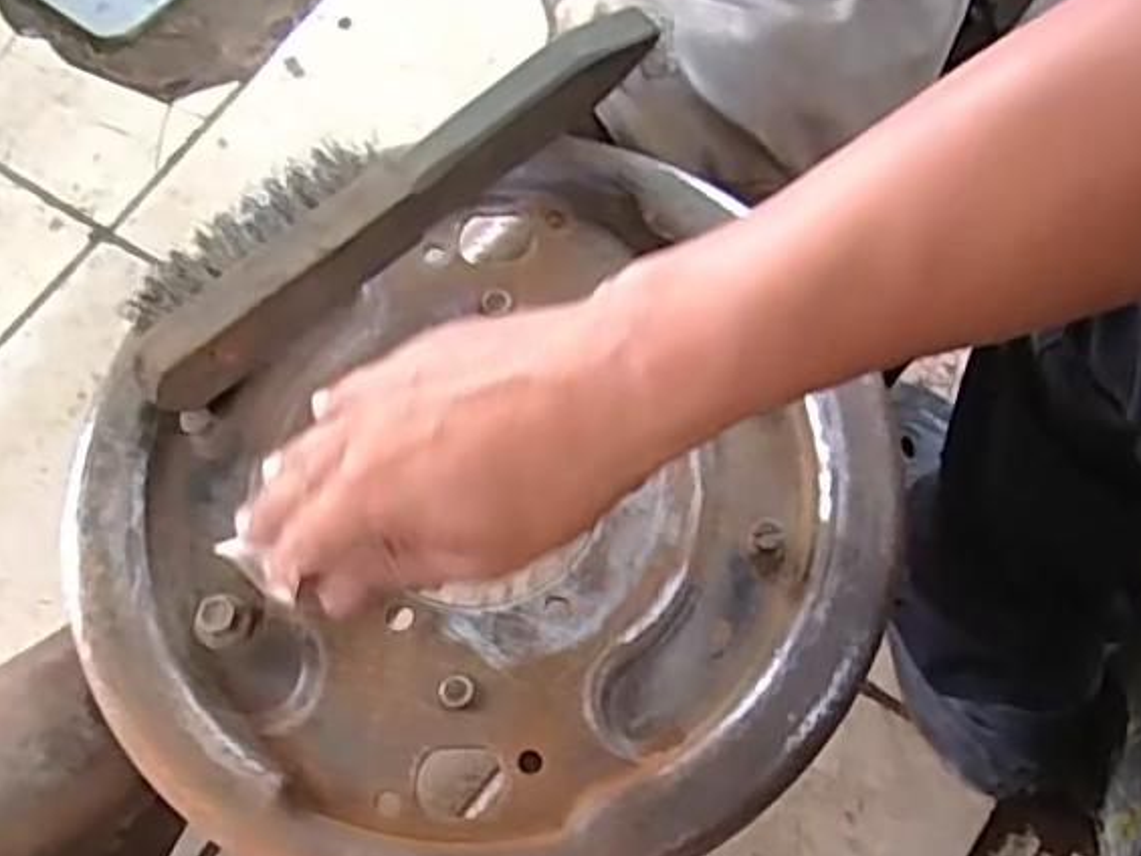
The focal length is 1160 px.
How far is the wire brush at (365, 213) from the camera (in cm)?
45.3
